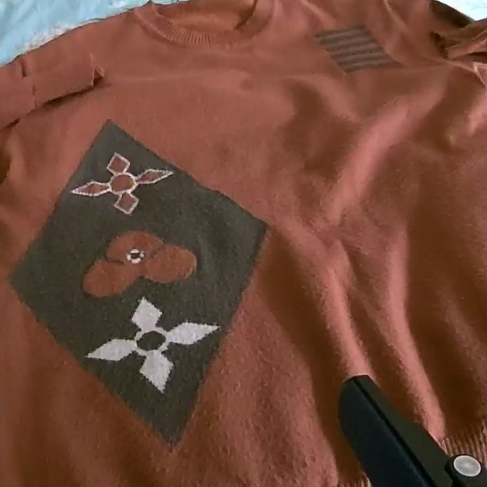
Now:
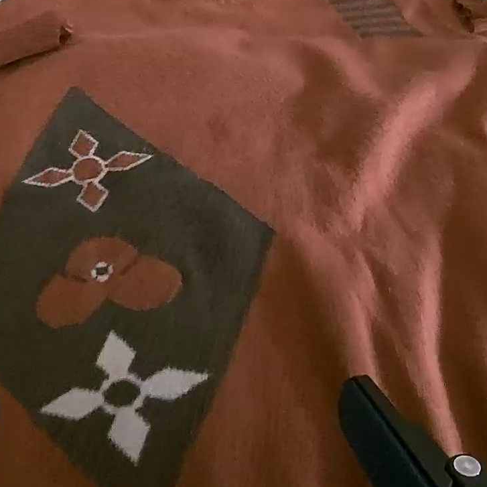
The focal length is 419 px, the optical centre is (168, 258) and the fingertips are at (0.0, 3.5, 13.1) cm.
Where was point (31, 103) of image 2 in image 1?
[74, 132]
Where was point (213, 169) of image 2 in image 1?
[220, 182]
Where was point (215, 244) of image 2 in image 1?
[221, 237]
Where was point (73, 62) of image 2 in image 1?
[106, 100]
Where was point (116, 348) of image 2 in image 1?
[146, 310]
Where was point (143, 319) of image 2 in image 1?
[168, 289]
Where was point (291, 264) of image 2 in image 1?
[280, 250]
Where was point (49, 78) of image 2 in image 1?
[87, 113]
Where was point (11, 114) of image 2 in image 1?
[58, 141]
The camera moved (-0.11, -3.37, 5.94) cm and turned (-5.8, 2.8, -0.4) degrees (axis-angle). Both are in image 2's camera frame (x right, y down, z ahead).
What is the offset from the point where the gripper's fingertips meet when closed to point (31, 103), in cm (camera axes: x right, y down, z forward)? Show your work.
In image 1: (74, 132)
Lens distortion: too large to triangulate
Depth ~ 26.3 cm
Right of the camera ~ -9.4 cm
Down from the camera ~ -10.7 cm
Offset = (right, down, depth) - fingertips = (-9.4, -10.7, 26.3) - (0.0, 3.5, 13.1) = (-9.4, -14.2, 13.2) cm
Between the fingers? no
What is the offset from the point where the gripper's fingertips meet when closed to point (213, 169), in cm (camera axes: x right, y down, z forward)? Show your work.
In image 1: (220, 182)
Lens distortion: small
With the camera's turn undone = (220, 182) rotated by (5.8, -2.8, 0.4) degrees = (201, 138)
Shift in y = 138 - 169 = -31 px
Pixels from centre = 138 - 258 = -120 px
Depth = (focal length * move down - pixels from centre * move ahead) / shift = (419 * (-3.37) - (-120) * 5.94) / (-31) = (-1412.03 - (-712.8)) / (-31) = -699.23 / (-31) = 22.6 cm
Right of the camera = (x - centre x) * depth / focal length = (213 - 168) * 22.6 / 419 = 2.4 cm
Down from the camera = (y - centre y) * depth / focal length = (169 - 258) * 22.6 / 419 = -4.8 cm
Offset = (right, down, depth) - fingertips = (2.4, -4.8, 22.6) - (0.0, 3.5, 13.1) = (2.4, -8.3, 9.5) cm
Between the fingers? no
